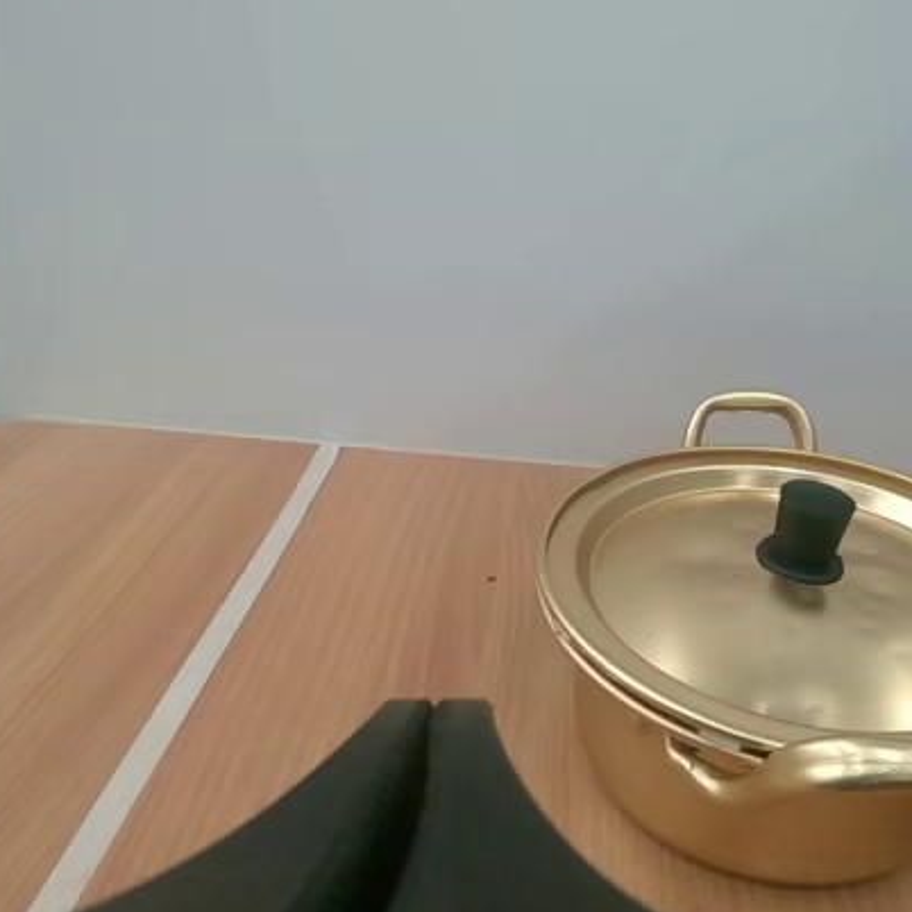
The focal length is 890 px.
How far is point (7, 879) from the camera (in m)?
0.252
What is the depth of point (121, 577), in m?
0.386
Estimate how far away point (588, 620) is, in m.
0.258
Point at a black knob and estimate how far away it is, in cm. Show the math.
Position in the image: (808, 529)
Endpoints: (795, 581), (815, 481)
Span in pixels = √((815 − 795)² + (581 − 481)²) = 102 px
True span ≈ 3.2 cm
Depth = focal length × true span / span in pixels = 890 × 3.2 / 102 = 27.9 cm
